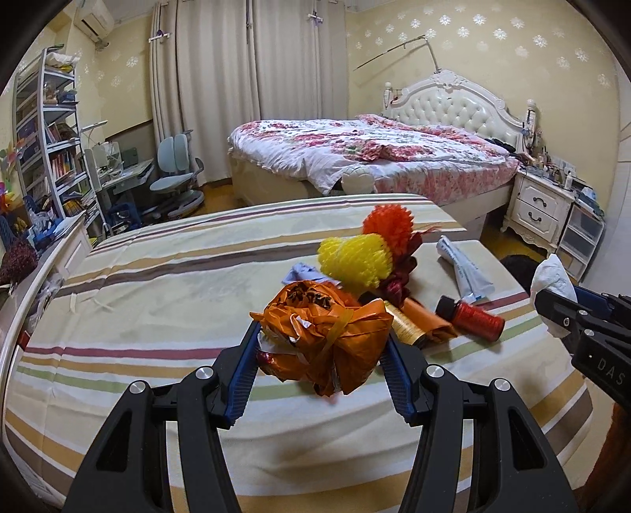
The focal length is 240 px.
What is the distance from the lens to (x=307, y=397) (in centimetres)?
15.5

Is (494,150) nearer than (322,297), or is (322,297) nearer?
(322,297)

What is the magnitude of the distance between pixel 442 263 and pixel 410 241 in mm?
77

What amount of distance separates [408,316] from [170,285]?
0.269m

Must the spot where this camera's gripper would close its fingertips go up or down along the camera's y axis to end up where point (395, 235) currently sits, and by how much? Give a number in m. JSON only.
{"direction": "up", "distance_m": 0.064}

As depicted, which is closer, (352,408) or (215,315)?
(352,408)

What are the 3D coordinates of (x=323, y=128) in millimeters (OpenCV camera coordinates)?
(37, -1056, 1653)

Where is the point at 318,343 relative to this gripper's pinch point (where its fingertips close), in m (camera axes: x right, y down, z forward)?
(0.000, -0.007, -0.046)

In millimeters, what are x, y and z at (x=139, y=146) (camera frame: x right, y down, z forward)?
(-1977, -1311, 1872)

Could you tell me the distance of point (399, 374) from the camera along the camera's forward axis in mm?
75

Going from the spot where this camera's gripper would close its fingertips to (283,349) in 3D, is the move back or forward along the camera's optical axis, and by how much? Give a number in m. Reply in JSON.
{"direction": "back", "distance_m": 0.041}

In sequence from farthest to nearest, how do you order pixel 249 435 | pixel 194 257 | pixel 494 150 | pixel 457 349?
pixel 494 150 > pixel 194 257 > pixel 457 349 > pixel 249 435

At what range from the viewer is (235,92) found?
2068 millimetres

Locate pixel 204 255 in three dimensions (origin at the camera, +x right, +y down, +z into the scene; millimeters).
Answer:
(-159, -13, 310)

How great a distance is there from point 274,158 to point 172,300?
2.888ft

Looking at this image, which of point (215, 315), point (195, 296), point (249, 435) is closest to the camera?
point (249, 435)

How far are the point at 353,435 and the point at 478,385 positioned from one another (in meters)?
0.102

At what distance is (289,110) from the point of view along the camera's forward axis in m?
2.495

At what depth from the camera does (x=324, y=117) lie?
275.5cm

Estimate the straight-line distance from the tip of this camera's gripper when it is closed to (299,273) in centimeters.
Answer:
11.6

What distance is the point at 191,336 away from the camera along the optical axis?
200 mm

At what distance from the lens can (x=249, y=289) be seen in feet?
0.828

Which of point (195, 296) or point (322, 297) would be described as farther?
point (195, 296)

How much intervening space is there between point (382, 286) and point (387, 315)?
0.439 feet

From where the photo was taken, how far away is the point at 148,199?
83.95 inches

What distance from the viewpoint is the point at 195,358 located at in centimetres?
18.1

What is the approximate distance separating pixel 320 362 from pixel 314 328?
0.54 inches
